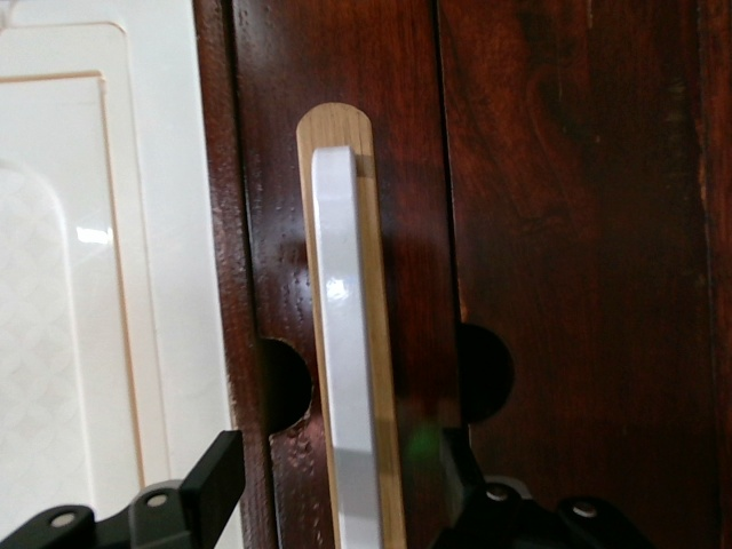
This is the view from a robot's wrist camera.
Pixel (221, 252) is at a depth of 0.18 meters.
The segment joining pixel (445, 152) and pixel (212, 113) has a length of 0.09 meters.
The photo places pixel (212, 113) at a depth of 0.17 meters.
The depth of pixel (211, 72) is 0.17 meters.
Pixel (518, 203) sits 0.17 meters from the camera.
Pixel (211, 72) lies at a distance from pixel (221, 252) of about 0.07 meters.
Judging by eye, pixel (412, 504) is 0.18 meters from the camera.
